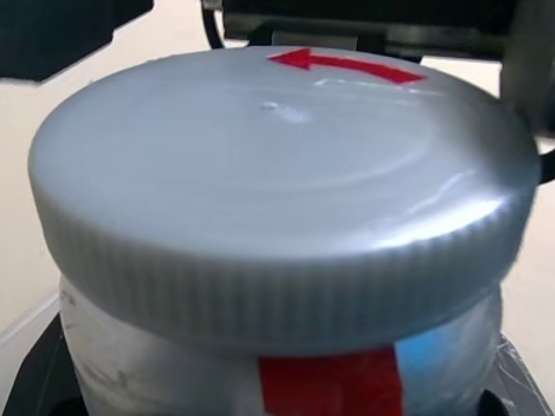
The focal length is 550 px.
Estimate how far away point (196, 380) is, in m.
0.062
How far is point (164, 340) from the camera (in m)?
0.062
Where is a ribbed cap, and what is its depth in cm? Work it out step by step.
Position in the image: (276, 201)
Edge pixels: (36, 201), (530, 201)
Span in the image = 530 - 36 = 494 px
Physical span ≈ 5.6 cm
Depth = focal length * physical span / span in the image = 550 * 5.6 / 494 = 6.2 cm
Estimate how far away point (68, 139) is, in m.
0.070
